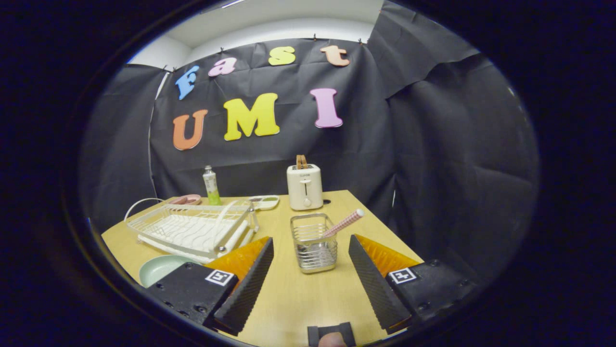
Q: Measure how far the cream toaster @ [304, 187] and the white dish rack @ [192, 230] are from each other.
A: around 0.401 metres
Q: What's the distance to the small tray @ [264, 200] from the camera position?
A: around 0.636 metres
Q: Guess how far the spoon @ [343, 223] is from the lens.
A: around 0.201 metres
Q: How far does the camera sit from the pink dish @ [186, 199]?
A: around 0.646 metres
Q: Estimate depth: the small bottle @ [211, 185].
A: around 0.564 metres
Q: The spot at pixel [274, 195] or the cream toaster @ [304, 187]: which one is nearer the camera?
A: the cream toaster @ [304, 187]
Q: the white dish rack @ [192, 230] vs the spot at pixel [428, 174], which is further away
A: the spot at pixel [428, 174]
